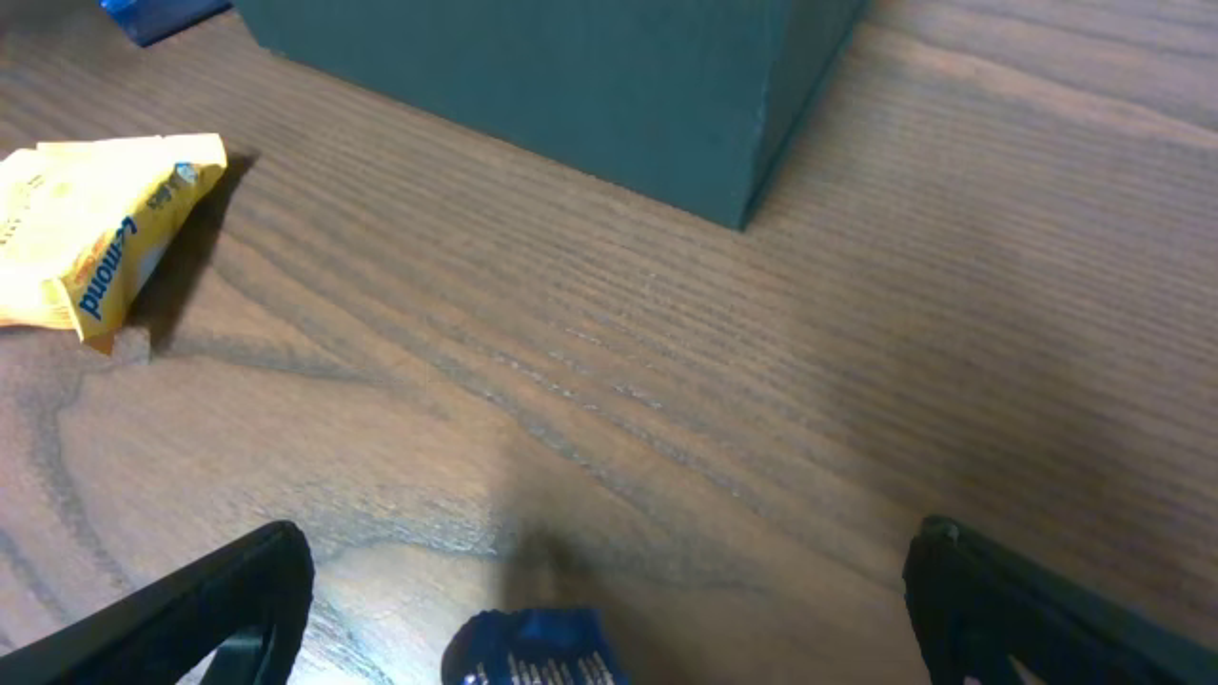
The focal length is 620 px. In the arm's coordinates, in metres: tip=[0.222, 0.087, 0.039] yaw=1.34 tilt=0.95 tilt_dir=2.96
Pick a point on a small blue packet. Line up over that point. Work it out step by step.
Small blue packet: at (539, 645)
Where the gripper would land: (618, 606)
Offset right in the image ≈ -0.014 m
Offset up in the image ≈ -0.010 m
Image right, in the arm's axes = (cos(yaw), sin(yaw)) = (cos(1.34), sin(1.34)) = (0.229, 0.973)
Image up, in the arm's axes = (-sin(yaw), cos(yaw)) = (-0.973, 0.229)
Move = offset right × image right + offset up × image up = -0.014 × (0.229, 0.973) + (-0.010) × (-0.973, 0.229) = (0.007, -0.016) m
Goal = tip + move = (0.222, 0.087) + (0.007, -0.016) = (0.229, 0.071) m
Distance to move = √(0.007² + (-0.016)²) = 0.017 m
Lined up before the move (within 0.02 m)? 0.017 < 0.02, so yes
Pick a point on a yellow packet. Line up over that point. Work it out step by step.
Yellow packet: at (99, 198)
Where the gripper would land: (618, 606)
Offset right in the image ≈ -0.147 m
Offset up in the image ≈ 0.104 m
Image right, in the arm's axes = (cos(yaw), sin(yaw)) = (cos(1.34), sin(1.34)) = (0.229, 0.973)
Image up, in the arm's axes = (-sin(yaw), cos(yaw)) = (-0.973, 0.229)
Move = offset right × image right + offset up × image up = -0.147 × (0.229, 0.973) + 0.104 × (-0.973, 0.229) = (-0.135, -0.119) m
Goal = tip + move = (0.222, 0.087) + (-0.135, -0.119) = (0.087, -0.032) m
Distance to move = √((-0.135)² + (-0.119)²) = 0.180 m
Lined up before the move (within 0.02 m)? 0.180 ≥ 0.02, so no
